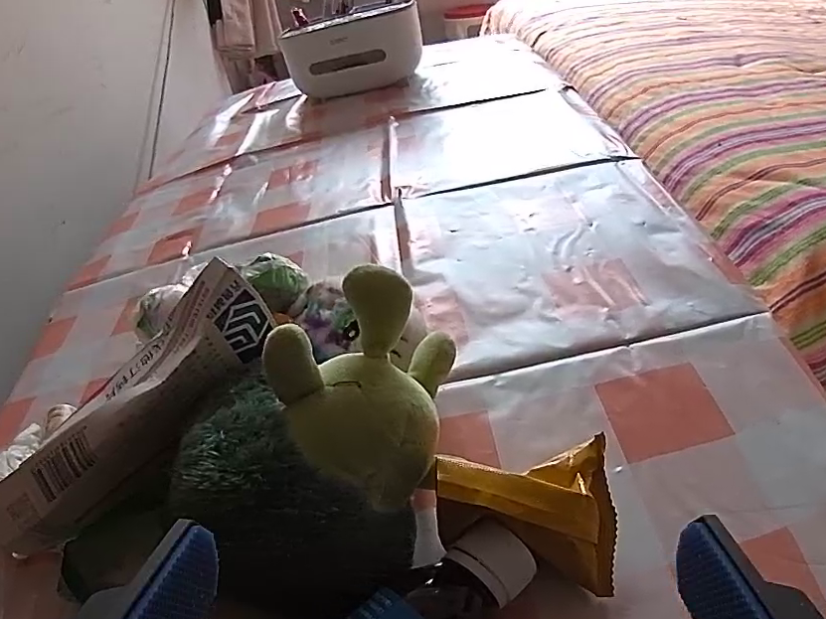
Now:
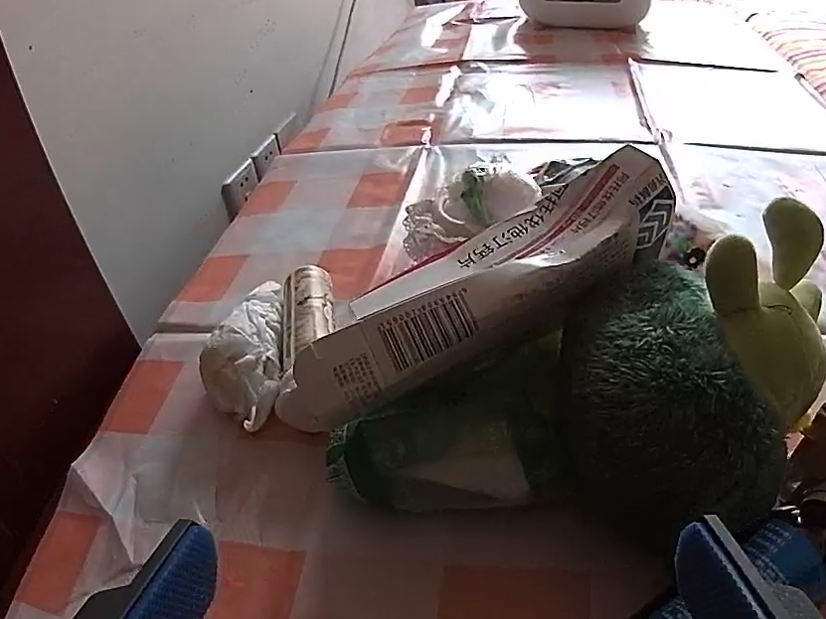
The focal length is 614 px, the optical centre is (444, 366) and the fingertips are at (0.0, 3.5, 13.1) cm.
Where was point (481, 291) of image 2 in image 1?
[95, 424]
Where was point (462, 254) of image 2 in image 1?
[109, 389]
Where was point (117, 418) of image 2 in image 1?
out of view
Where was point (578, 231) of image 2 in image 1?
[177, 351]
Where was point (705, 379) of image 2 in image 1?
[242, 476]
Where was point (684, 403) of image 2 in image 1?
[226, 501]
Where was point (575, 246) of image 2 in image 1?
[166, 368]
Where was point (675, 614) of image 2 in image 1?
out of view
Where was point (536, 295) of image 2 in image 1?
[135, 420]
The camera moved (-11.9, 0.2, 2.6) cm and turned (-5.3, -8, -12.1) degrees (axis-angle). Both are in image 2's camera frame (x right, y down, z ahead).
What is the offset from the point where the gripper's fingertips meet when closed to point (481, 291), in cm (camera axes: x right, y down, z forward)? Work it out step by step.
Same point in image 1: (95, 424)
Lens distortion: too large to triangulate
Depth ≈ 20.4 cm
Right of the camera = (x − centre x) × depth ÷ focal length = (481 − 444) × 20.4 ÷ 614 = 1.2 cm
Down from the camera = (y − centre y) × depth ÷ focal length = (291 − 366) × 20.4 ÷ 614 = -2.5 cm
Offset = (right, down, depth) − fingertips = (1.2, -2.5, 20.4) − (0.0, 3.5, 13.1) = (1.2, -6.0, 7.3) cm
Between the fingers? no
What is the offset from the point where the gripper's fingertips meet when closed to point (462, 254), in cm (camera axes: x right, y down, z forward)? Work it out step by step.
Same point in image 1: (109, 389)
Lens distortion: too large to triangulate
Depth ≈ 23.9 cm
Right of the camera = (x − centre x) × depth ÷ focal length = (462 − 444) × 23.9 ÷ 614 = 0.7 cm
Down from the camera = (y − centre y) × depth ÷ focal length = (254 − 366) × 23.9 ÷ 614 = -4.4 cm
Offset = (right, down, depth) − fingertips = (0.7, -4.4, 23.9) − (0.0, 3.5, 13.1) = (0.7, -7.9, 10.8) cm
Between the fingers? no
